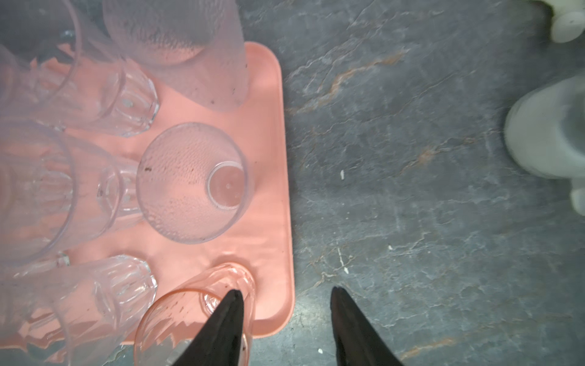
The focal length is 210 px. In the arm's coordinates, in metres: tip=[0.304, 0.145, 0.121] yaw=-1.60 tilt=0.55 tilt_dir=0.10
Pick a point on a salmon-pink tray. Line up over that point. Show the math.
Salmon-pink tray: pixel (254, 244)
Going straight down, the gripper lands at: (292, 246)
Error right in the picture ≈ -0.038 m
Error up in the picture ≈ 0.000 m
Picture right, in the arm's axes = (cos(yaw), sin(yaw)) = (cos(-1.60), sin(-1.60)) = (-0.029, -1.000)
Picture up, in the arm's axes = (-sin(yaw), cos(yaw)) = (1.000, -0.029)
Move = error right · picture right + error up · picture up = -0.038 · (-0.029, -1.000) + 0.000 · (1.000, -0.029) = (0.001, 0.038) m
Target = tip + move = (0.304, 0.145) + (0.001, 0.038) = (0.305, 0.183) m
Distance to move = √(0.001² + 0.038²) = 0.038 m
Lined up before the move (within 0.02 m)? 0.038 ≥ 0.02, so no
